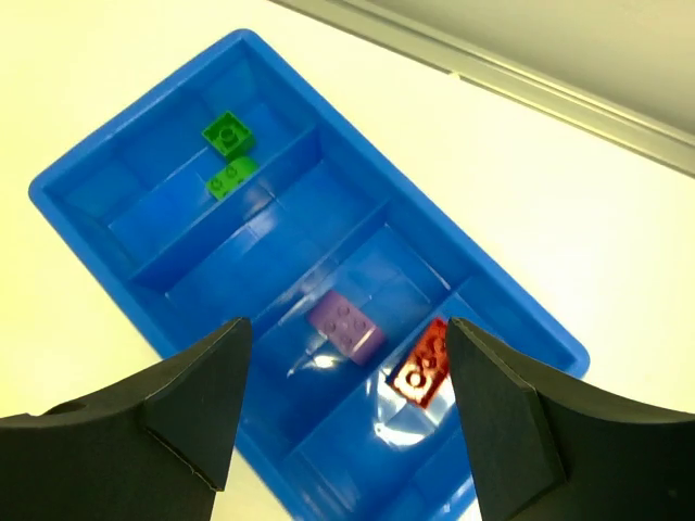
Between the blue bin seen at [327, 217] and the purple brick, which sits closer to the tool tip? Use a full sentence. Among the blue bin and the purple brick, the end effector's fingertips are closer to the purple brick.
